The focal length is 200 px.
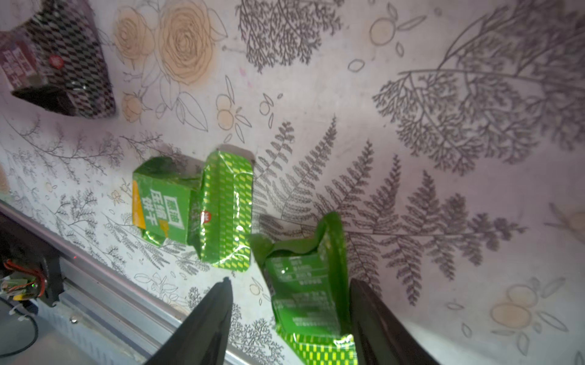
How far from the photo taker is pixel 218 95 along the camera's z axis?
111 mm

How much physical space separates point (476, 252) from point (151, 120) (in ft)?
0.605

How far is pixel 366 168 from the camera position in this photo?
0.094 metres

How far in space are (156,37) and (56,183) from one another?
17.2 centimetres

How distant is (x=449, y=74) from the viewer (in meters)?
0.077

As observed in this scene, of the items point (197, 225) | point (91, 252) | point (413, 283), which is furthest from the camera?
point (91, 252)

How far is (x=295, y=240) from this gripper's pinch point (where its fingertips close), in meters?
0.024

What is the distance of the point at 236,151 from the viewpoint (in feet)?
0.378

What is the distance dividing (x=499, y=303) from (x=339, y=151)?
0.091m

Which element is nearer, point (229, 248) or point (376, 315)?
point (376, 315)

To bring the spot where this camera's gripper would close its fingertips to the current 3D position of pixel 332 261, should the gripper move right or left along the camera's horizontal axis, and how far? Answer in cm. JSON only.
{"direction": "right", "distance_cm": 1.9}

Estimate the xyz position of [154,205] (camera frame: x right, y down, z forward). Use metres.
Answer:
(-0.076, 0.014, 0.117)

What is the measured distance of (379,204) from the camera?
95mm

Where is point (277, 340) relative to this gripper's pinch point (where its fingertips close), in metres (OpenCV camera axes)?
(-0.008, 0.049, 0.040)

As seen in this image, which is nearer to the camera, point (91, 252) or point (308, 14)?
point (308, 14)

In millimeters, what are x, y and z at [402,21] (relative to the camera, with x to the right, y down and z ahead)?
(44, -56, 78)

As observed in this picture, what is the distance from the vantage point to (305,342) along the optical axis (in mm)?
106

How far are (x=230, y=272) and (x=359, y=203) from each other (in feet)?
0.312

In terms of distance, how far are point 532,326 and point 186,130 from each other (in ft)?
0.616

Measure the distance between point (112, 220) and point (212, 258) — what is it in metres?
0.111

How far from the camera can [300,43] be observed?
0.091 meters

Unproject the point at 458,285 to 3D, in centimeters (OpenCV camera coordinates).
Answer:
(7.6, 4.4, 9.1)

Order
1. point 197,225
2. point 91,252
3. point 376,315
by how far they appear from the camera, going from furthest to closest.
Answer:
point 91,252 → point 197,225 → point 376,315

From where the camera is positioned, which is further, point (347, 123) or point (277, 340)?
point (277, 340)

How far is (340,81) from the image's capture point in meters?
0.090

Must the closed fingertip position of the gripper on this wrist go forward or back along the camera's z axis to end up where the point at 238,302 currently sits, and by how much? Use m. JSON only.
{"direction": "forward", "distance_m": 0.045}

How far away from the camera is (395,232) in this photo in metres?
0.096
